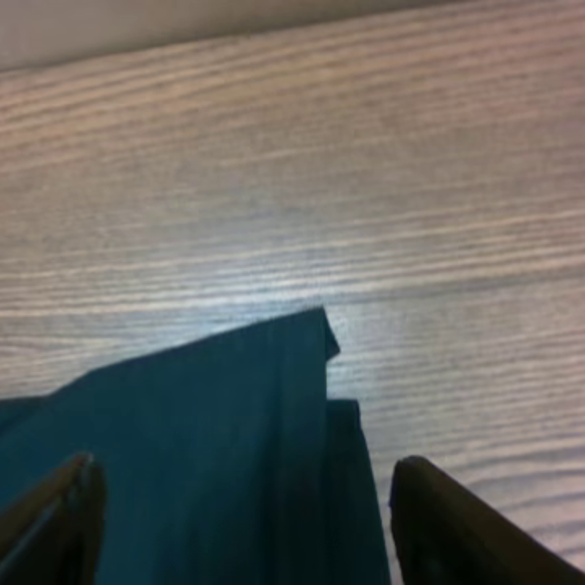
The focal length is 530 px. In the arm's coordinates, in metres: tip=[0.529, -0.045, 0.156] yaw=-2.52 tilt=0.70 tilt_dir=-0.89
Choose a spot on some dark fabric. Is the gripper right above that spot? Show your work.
Dark fabric: pixel (241, 506)
Spot straight below the gripper: (263, 454)
Error right in the image ≈ -0.009 m
Error up in the image ≈ -0.023 m
Image right, in the arm's axes = (cos(yaw), sin(yaw)) = (cos(-2.52), sin(-2.52)) = (-0.813, -0.582)
Image up, in the arm's axes = (-sin(yaw), cos(yaw)) = (0.582, -0.813)
Move = error right × image right + error up × image up = -0.009 × (-0.813, -0.582) + (-0.023) × (0.582, -0.813) = (-0.006, 0.024) m
New position = tip + move = (0.529, -0.045) + (-0.006, 0.024) = (0.523, -0.021) m
Length of the move = √((-0.006)² + 0.024²) = 0.025 m
Lined up (within 0.02 m)? 0.025 ≥ 0.02, so no
